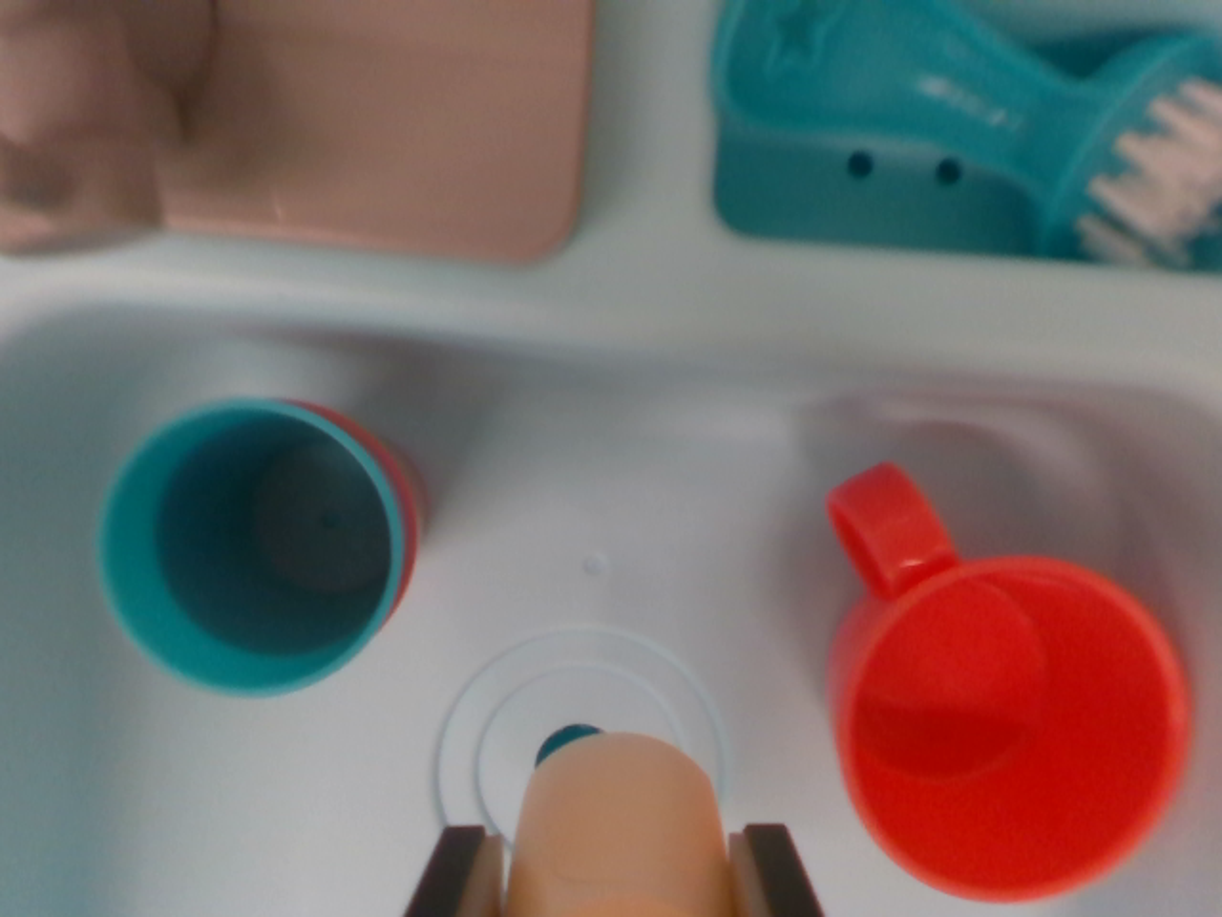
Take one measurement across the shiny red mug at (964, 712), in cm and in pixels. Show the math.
Physical size ~ 5.6 cm
Edges: (889, 853), (1047, 559)
Size in the image = sqrt((1047 - 889)**2 + (853 - 559)**2) = 334 px
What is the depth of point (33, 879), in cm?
20.7
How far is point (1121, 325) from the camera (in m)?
0.17
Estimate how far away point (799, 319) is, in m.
0.17
